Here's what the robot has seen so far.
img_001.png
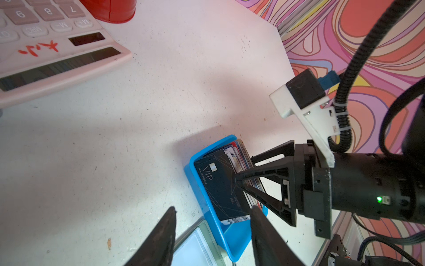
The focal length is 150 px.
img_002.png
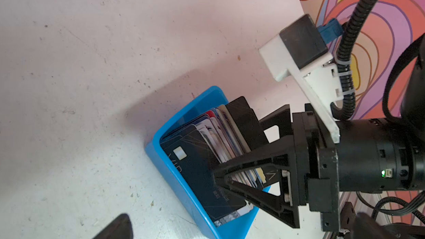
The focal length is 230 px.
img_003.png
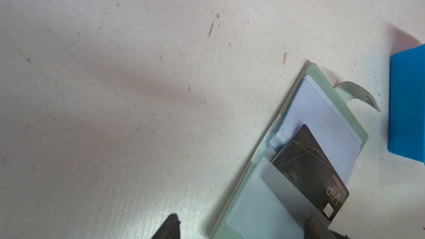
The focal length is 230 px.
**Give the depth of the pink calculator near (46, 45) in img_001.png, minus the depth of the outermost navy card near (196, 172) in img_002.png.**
-3.0 inches.

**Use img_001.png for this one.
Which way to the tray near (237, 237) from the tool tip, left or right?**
Right.

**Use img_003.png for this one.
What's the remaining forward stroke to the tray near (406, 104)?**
6.5 inches.

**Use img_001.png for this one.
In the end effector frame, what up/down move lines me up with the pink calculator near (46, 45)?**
3.6 inches up.

